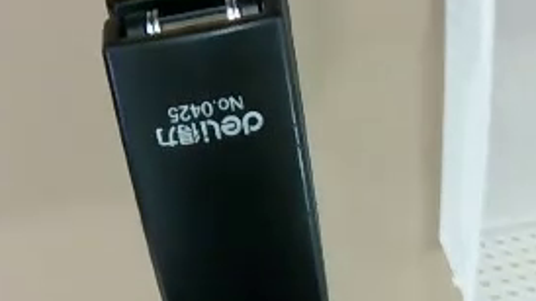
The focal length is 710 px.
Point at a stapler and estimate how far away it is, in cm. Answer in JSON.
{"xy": [218, 258], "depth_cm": 11.1}
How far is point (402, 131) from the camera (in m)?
0.40
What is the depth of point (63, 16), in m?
0.34
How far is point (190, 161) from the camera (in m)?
0.10
